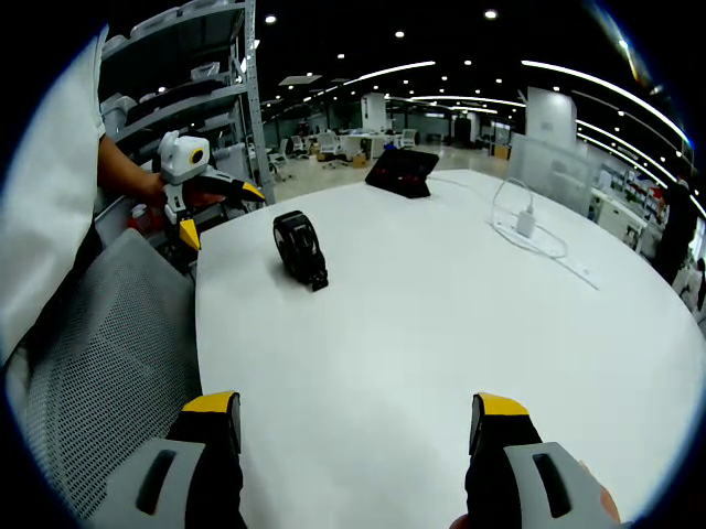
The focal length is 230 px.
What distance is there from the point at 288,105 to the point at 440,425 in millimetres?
6399

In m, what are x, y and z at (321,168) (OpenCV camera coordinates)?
(-0.605, -1.941, 3.688)

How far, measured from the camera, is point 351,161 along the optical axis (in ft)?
12.11

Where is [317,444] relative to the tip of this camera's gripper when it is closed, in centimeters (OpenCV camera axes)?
(-3.5, 7.0, 2.6)

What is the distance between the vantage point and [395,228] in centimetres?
42.5

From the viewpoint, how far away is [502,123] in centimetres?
384.0

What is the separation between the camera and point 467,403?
6.71 inches

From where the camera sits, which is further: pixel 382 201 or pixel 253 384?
pixel 382 201

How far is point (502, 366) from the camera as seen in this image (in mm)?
195

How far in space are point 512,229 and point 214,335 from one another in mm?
580

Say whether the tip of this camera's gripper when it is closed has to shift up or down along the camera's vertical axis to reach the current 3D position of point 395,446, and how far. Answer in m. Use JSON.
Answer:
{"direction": "down", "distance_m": 0.070}

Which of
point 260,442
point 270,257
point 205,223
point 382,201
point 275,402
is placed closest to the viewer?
point 260,442

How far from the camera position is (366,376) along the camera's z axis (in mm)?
202

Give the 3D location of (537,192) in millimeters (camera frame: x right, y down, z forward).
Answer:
(872, -423, 815)

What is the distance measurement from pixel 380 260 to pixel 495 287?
176 millimetres

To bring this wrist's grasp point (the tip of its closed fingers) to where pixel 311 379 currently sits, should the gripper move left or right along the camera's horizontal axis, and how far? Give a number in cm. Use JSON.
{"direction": "left", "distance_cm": 4.6}

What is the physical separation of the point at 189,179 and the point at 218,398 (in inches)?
13.33

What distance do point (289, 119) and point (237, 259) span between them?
5.97m

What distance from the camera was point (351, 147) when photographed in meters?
3.54

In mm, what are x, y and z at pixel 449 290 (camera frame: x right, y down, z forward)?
(121, 14, 288)

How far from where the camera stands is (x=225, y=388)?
0.613 feet

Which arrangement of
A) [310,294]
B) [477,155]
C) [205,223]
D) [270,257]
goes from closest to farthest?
1. [310,294]
2. [270,257]
3. [205,223]
4. [477,155]

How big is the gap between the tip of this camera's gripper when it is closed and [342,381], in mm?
81

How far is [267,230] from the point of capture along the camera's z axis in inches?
18.03

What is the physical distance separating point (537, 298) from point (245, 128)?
5.058 ft

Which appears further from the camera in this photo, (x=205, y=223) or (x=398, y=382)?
(x=205, y=223)
